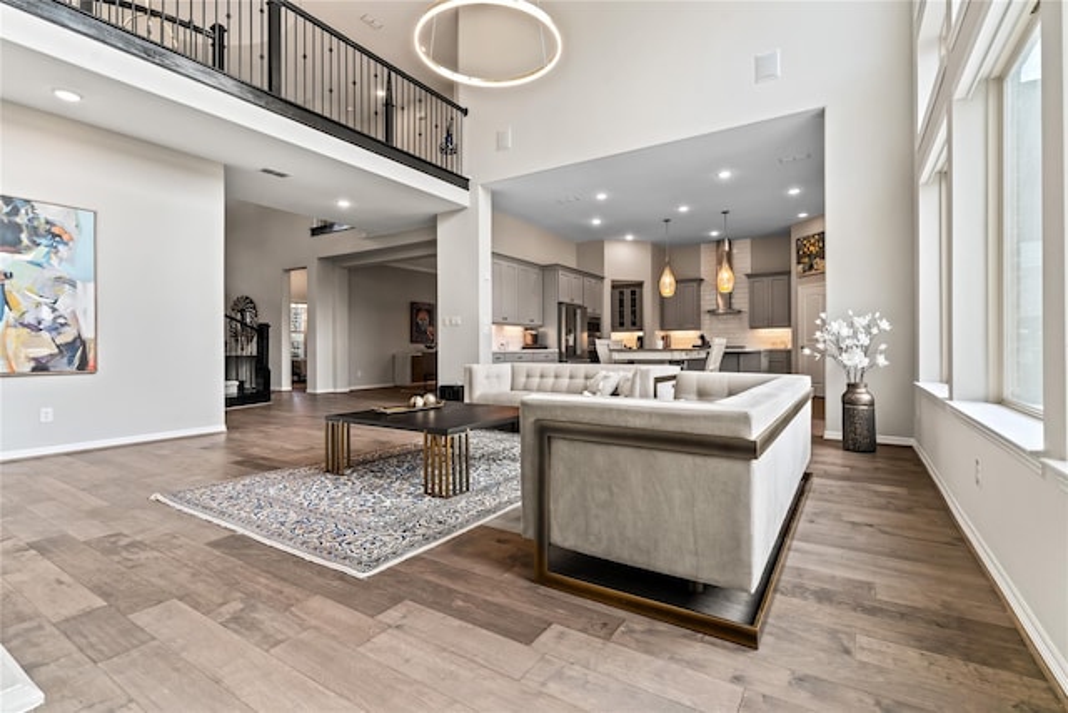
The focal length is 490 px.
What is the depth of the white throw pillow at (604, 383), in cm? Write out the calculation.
Opposite edges: (587, 383), (619, 383)
Real span ≈ 31.6 cm
Span in the image = 619 - 587 = 32 px
Distance from the camera = focal length * real span / span in the image = 490 * 31.6 / 32 = 483.9 cm
